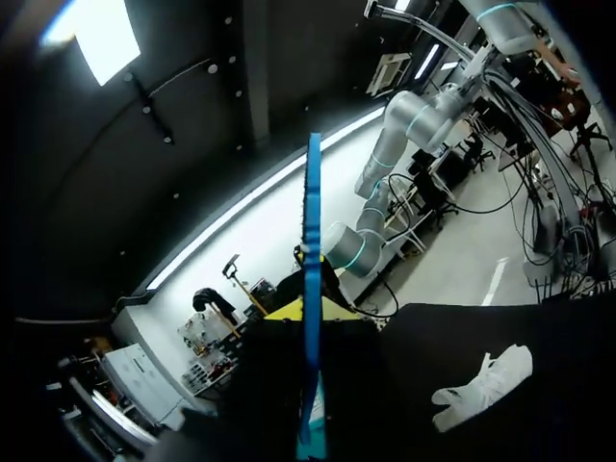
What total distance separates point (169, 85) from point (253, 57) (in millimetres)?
938

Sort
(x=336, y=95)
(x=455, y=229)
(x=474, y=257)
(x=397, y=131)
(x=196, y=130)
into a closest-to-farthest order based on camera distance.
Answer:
(x=397, y=131) < (x=474, y=257) < (x=196, y=130) < (x=455, y=229) < (x=336, y=95)

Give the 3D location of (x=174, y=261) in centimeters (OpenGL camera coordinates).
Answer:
(-221.1, -58.6, -260.2)

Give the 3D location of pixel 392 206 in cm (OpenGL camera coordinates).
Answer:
(134.4, 30.9, -334.4)

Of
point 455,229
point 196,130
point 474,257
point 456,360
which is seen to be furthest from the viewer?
point 455,229

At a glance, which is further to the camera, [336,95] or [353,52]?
[336,95]

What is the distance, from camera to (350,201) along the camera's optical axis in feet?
11.704

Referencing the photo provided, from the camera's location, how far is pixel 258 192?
3.130 m

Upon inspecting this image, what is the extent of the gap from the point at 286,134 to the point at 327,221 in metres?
1.787

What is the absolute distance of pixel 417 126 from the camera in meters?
0.440

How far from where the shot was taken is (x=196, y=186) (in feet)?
9.865

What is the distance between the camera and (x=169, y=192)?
2646 mm

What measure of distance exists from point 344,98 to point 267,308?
4.402 m

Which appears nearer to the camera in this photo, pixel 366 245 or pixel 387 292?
pixel 366 245

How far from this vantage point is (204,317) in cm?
274.0

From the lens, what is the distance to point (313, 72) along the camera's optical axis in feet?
8.926

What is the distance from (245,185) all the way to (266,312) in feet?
6.558

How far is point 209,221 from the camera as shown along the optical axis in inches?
111.03

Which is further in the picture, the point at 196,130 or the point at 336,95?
the point at 336,95

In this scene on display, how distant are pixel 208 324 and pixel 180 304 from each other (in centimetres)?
65.0

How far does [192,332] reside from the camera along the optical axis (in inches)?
103.82

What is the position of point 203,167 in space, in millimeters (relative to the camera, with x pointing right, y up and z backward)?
(-1826, 923, -2876)

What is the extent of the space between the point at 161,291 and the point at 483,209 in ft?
17.639
